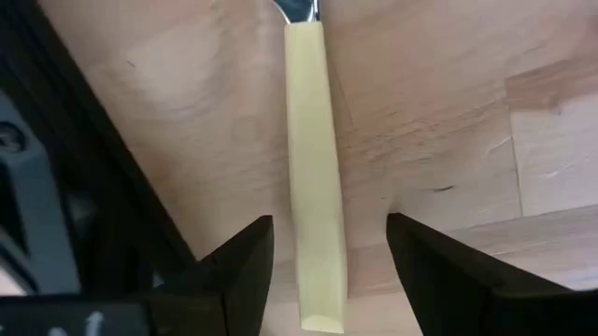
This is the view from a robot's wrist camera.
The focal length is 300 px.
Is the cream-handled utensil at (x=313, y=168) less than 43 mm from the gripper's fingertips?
Yep.

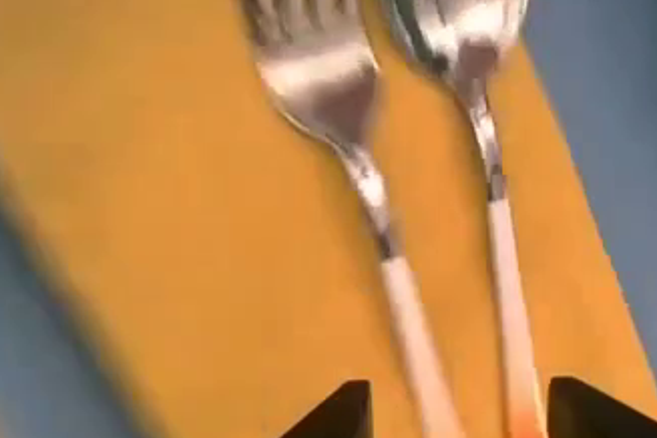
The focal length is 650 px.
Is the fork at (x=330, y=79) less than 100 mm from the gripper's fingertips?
Yep.

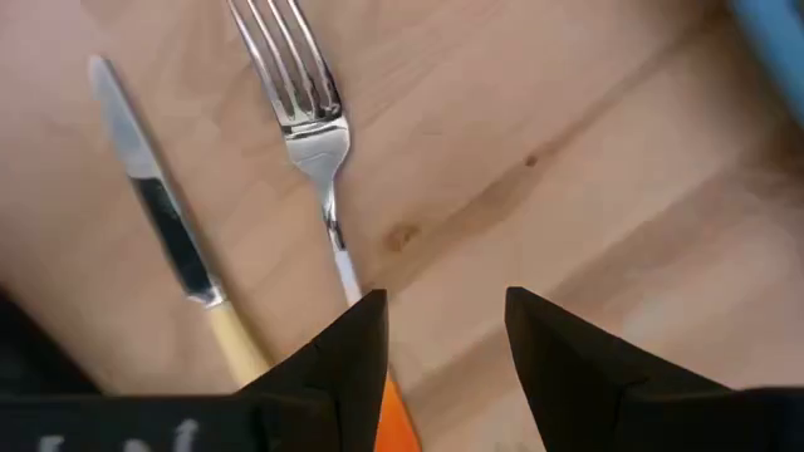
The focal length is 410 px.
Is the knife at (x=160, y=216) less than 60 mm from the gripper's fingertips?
Nope.

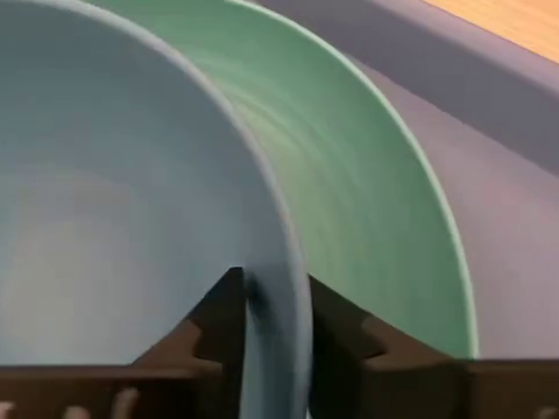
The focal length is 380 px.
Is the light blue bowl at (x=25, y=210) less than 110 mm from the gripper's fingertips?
Yep.

